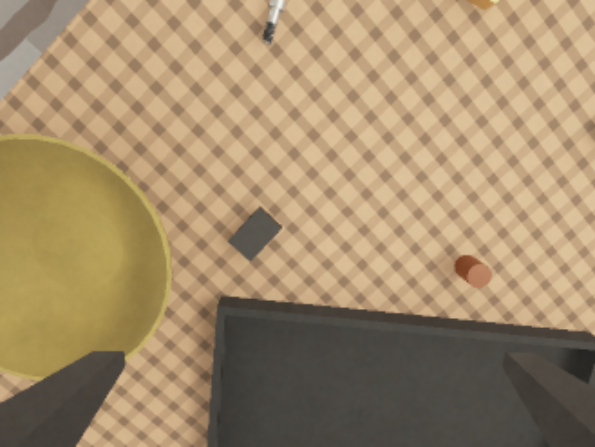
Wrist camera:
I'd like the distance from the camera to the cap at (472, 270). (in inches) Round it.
Around 15 inches.
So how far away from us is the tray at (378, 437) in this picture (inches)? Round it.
Around 17 inches.
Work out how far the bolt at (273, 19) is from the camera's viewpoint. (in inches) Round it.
Around 15 inches.
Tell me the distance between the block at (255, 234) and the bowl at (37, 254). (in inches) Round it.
Around 7 inches.
